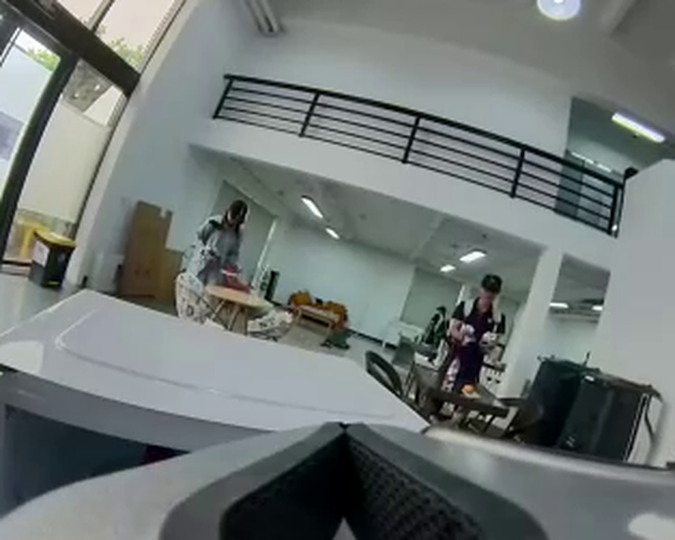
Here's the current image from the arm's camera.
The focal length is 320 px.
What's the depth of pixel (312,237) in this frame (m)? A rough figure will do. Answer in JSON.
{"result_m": 6.0}

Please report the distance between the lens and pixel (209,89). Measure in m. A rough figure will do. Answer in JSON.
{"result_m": 4.3}

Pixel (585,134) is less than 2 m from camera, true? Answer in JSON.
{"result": false}

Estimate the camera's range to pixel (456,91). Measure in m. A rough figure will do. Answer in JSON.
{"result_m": 4.0}

